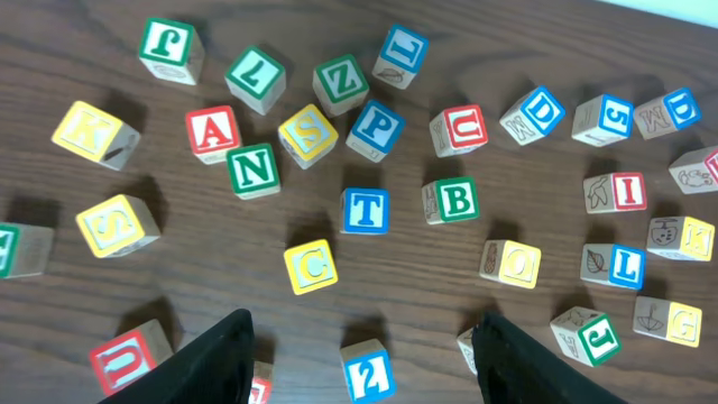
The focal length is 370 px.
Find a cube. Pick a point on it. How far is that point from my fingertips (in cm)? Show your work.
Where the fingertips would meet: at (358, 331), depth ≈ 9.5 cm
Cube: at (91, 134), depth ≈ 22.2 cm
Forward = object depth - fingertip depth = 22.2 - 9.5 = 12.7 cm
Right of the fingertips ≈ -16.6 cm
Down from the fingertips ≈ -7.6 cm
Straight-line distance = √(forward² + right² + down²) = √(12.7² + (-16.6)² + (-7.6)²) = 22.2 cm
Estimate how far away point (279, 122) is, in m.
0.274
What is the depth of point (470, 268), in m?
0.288
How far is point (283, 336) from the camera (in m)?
0.258
